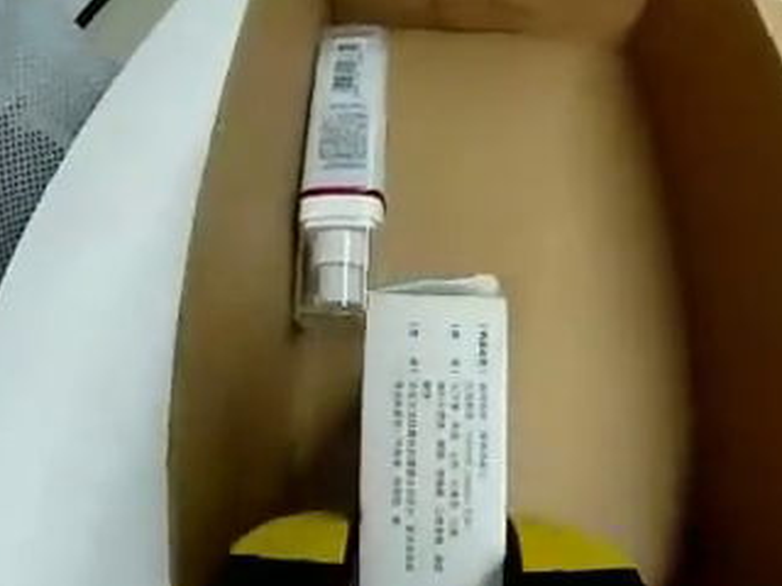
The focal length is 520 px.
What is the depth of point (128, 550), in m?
0.148
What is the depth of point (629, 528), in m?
0.155
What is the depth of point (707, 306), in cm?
16.9
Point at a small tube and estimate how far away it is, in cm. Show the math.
Location: (343, 157)
Endpoints: (304, 172), (382, 174)
Apparent span = sqrt((382 - 304)^2 + (174 - 172)^2) = 78 px
Real span ≈ 2.6 cm
Depth = focal length * real span / apparent span = 520 * 2.6 / 78 = 17.3 cm
